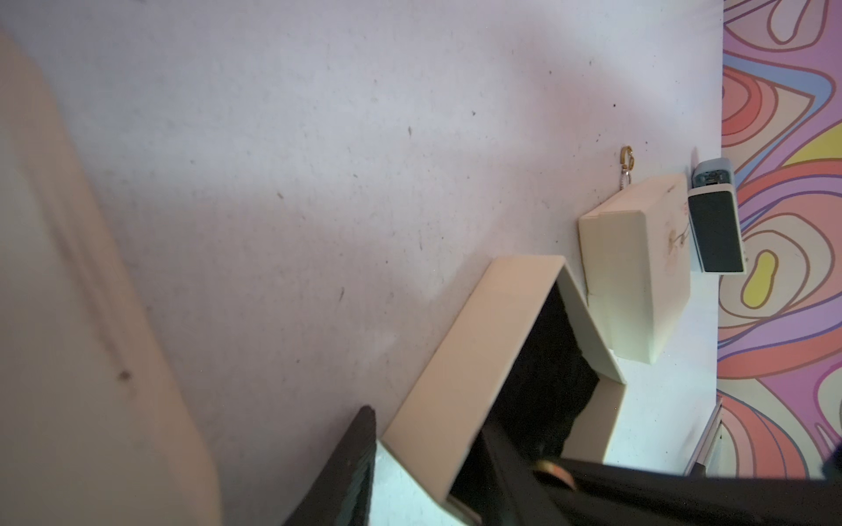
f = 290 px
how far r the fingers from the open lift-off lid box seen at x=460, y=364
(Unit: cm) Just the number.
2.3
